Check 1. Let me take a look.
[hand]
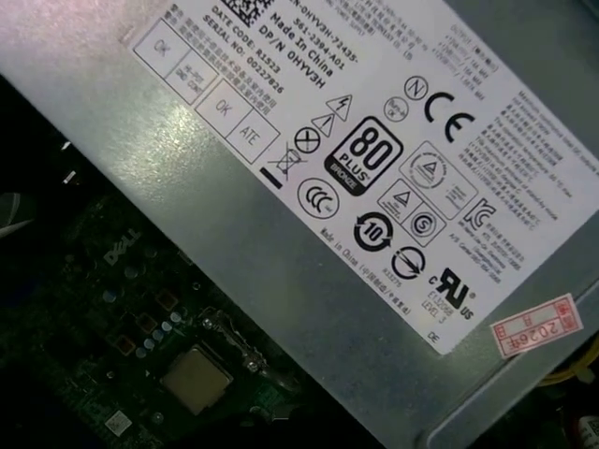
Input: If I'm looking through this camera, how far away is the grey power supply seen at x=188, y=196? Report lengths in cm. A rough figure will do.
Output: 6
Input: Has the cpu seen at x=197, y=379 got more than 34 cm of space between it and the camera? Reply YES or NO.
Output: NO.
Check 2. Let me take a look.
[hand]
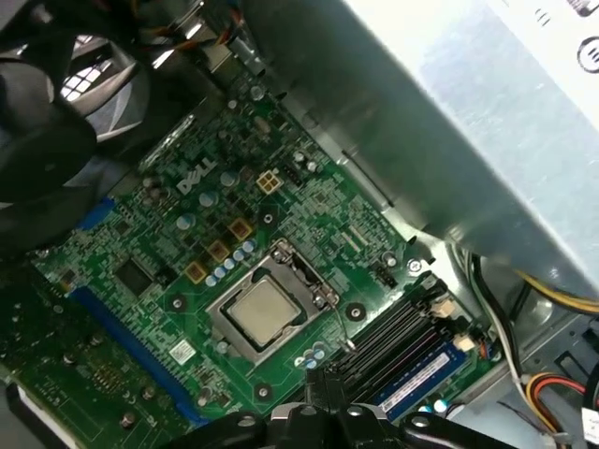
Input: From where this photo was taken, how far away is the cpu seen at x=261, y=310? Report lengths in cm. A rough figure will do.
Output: 21
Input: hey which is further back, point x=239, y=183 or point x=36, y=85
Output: point x=239, y=183
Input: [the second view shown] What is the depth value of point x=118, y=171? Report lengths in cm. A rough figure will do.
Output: 16
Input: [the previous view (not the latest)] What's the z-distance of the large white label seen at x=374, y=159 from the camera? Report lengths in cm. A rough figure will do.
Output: 6
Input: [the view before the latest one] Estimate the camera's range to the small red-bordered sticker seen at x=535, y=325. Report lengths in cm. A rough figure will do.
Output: 7
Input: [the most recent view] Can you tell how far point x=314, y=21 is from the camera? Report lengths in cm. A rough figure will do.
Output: 9
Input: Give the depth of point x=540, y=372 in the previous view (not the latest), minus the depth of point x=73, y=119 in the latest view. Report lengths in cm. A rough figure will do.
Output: -5
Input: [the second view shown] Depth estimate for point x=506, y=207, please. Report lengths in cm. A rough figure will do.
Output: 8
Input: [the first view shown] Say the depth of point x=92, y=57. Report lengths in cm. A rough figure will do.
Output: 6
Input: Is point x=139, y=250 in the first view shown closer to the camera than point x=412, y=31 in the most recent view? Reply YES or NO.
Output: NO.
